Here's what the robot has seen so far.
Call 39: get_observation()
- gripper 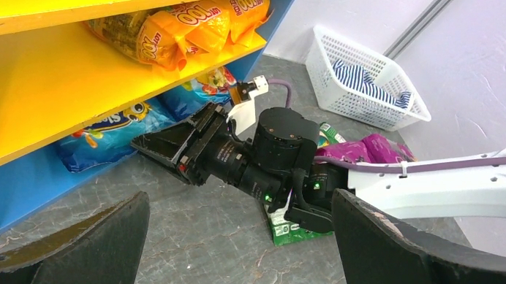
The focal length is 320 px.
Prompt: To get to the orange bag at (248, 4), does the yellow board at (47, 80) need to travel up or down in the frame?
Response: Up.

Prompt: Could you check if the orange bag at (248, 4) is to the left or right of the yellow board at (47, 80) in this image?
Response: Right.

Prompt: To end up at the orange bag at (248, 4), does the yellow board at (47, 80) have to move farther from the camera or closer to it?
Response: Farther.

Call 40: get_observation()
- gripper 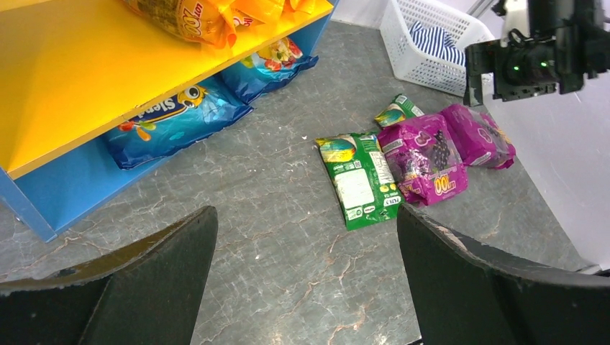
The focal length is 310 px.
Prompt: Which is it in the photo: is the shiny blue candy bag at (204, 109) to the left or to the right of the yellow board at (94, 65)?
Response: Right.

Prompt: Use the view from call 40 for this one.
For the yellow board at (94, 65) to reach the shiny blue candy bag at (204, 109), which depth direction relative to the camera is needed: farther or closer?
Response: Farther.

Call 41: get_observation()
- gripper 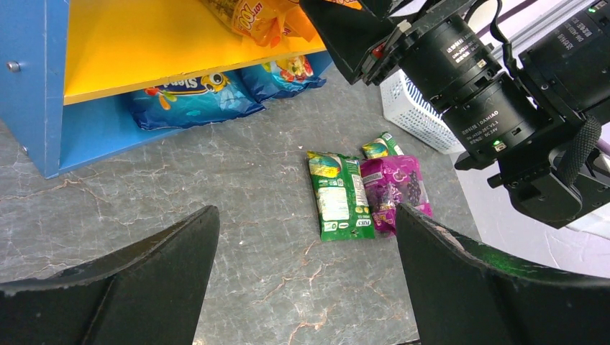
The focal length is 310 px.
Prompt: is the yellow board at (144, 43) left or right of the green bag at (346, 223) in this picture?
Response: Left.

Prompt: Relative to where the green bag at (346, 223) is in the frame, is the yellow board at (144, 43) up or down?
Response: Up.

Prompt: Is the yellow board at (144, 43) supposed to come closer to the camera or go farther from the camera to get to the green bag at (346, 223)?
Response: Farther.

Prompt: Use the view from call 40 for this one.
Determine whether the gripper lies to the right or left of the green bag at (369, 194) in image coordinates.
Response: Left.

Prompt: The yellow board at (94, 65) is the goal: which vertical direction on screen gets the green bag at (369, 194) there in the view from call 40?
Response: Up.

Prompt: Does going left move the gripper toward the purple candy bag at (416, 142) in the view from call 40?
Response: No.

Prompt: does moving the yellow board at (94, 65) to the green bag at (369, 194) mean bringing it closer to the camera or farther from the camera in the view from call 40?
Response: Farther.

